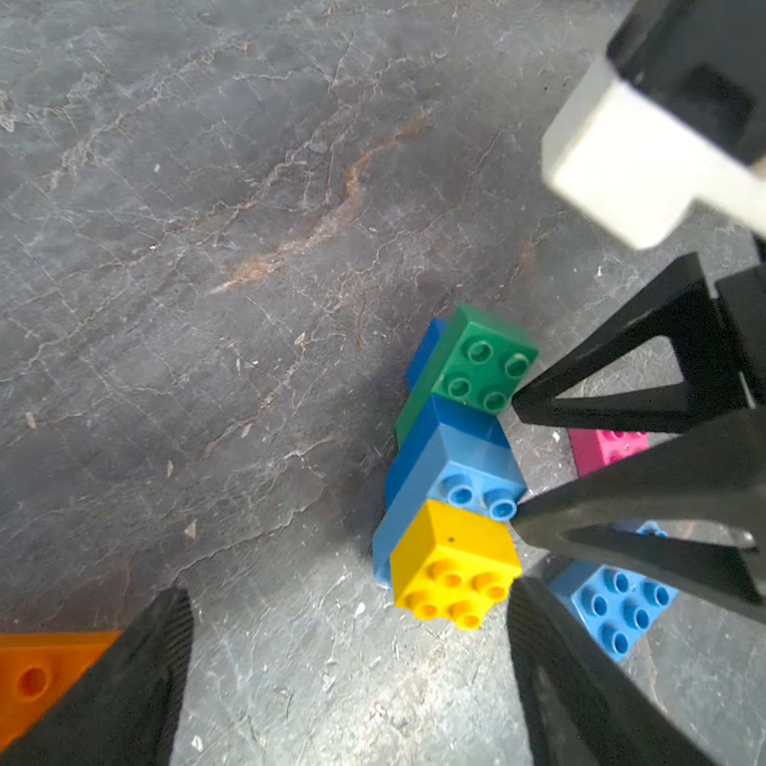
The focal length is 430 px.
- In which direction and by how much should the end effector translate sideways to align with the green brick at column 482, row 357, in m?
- 0.053 m right.
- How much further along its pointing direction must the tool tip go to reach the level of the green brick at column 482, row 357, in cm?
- 8.8 cm.
